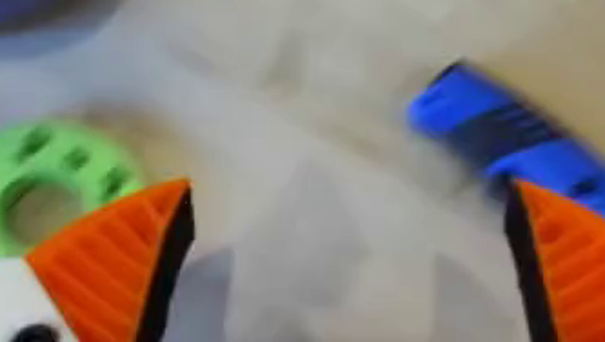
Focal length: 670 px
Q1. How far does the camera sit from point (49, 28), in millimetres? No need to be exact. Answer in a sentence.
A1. The distance from the camera to point (49, 28) comes out to 338 mm.

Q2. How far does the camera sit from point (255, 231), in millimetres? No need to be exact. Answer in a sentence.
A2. The distance from the camera to point (255, 231) comes out to 323 mm.

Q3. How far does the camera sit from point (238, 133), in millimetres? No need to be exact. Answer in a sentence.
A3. The distance from the camera to point (238, 133) comes out to 336 mm.

